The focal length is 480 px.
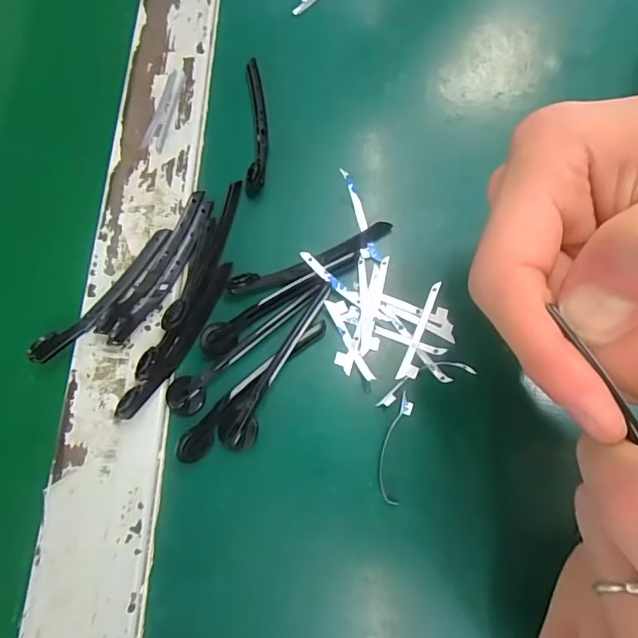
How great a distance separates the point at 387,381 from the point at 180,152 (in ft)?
0.457

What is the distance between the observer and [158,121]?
224 millimetres

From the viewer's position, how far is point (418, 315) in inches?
7.59

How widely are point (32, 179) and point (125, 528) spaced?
42.60 inches

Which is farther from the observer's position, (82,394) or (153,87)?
(153,87)

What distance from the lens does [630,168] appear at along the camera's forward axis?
125 mm

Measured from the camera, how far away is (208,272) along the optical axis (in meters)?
0.200

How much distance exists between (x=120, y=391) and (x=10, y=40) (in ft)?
3.437

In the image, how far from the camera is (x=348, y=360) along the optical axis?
189 millimetres

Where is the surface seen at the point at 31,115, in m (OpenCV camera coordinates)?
(-0.608, -0.431, 1.009)

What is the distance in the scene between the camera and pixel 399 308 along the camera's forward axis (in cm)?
19.3

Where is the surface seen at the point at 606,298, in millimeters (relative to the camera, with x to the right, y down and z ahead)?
(68, -5, 112)

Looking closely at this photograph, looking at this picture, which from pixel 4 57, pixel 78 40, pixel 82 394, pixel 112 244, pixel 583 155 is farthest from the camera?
pixel 78 40

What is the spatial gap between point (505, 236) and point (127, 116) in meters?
0.188

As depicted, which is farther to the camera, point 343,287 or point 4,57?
point 4,57

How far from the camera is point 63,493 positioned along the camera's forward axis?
174 millimetres

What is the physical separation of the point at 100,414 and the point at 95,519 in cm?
3.7

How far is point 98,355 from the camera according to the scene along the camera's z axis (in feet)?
0.623

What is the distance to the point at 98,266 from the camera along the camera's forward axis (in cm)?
20.2

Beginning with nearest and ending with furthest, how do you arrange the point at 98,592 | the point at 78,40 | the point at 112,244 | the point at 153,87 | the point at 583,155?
the point at 583,155, the point at 98,592, the point at 112,244, the point at 153,87, the point at 78,40

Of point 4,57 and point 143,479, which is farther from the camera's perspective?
point 4,57

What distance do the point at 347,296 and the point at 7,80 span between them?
1.061 metres

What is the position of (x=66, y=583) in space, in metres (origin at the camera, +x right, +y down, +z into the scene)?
(-0.088, 0.092, 0.165)
